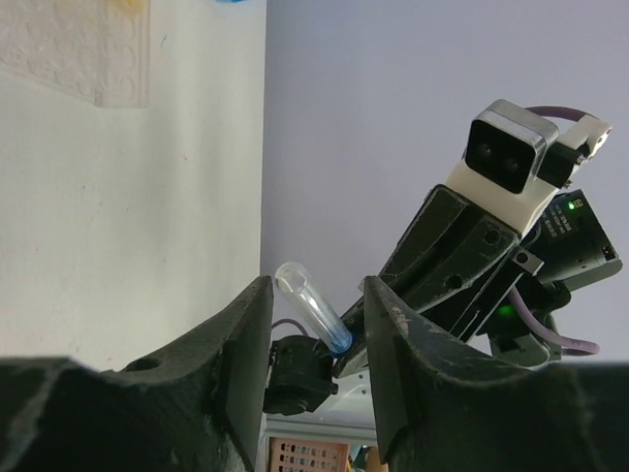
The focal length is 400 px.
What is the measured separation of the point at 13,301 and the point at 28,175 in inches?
2.71

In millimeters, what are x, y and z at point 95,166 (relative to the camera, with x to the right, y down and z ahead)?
(-150, -48, 277)

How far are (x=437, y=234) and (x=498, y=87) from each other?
0.622 meters

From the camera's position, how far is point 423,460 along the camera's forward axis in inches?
2.71

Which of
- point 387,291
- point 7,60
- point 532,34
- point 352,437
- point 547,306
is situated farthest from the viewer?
point 352,437

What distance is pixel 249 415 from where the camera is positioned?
9.9 centimetres

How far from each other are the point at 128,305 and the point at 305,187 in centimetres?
49.9

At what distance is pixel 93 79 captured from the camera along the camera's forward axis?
10.60 inches

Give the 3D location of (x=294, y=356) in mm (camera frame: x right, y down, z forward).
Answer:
(-23, 143, 479)

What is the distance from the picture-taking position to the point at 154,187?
1.175 ft

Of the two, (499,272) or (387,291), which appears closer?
(387,291)

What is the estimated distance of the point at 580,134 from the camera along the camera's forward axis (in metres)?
0.214

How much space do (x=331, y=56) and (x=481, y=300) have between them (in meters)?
0.642

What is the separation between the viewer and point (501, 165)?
23.0 cm

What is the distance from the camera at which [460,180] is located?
247 mm

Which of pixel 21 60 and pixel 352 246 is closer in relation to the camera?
pixel 21 60

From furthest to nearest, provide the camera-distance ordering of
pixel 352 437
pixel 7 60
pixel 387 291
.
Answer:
1. pixel 352 437
2. pixel 7 60
3. pixel 387 291

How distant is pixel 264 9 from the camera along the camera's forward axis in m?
0.693

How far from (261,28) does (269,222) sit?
13.67 inches

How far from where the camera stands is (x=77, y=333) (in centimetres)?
26.8

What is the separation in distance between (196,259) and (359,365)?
29.8cm

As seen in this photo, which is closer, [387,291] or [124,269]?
[387,291]

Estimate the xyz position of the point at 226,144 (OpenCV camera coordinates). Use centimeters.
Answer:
(-11.7, -12.3, 53.9)
